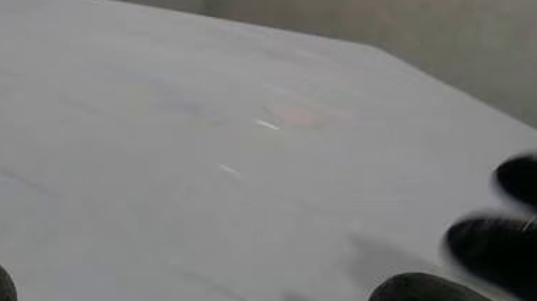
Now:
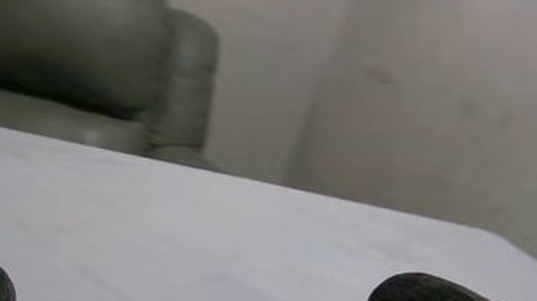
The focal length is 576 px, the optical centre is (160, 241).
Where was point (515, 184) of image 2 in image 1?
[400, 5]
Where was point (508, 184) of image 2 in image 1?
[394, 6]
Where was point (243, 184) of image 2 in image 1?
[136, 9]
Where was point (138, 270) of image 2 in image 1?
[23, 55]
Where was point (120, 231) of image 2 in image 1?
[6, 32]
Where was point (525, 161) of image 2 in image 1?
out of view
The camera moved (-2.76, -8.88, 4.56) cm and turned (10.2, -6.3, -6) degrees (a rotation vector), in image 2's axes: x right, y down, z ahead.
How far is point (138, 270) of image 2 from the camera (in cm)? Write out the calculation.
Same point in image 1: (23, 55)
Lens distortion: small
Corrected for the turn = (23, 55) rotated by (-10.2, 6.3, 6) degrees = (106, 156)
Shift in y = 156 - 270 = -114 px
Pixels from centre = 156 - 241 = -85 px
Depth = (focal length × move down - pixels from centre × move ahead) / shift = (576 × (-8.88) - (-85) × 4.56) / (-114) = (-5114.88 - (-387.6)) / (-114) = -4727.28 / (-114) = 41.5 cm
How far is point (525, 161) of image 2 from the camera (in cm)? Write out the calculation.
Same point in image 1: out of view, so can't triangulate
Depth ≈ 93.8 cm
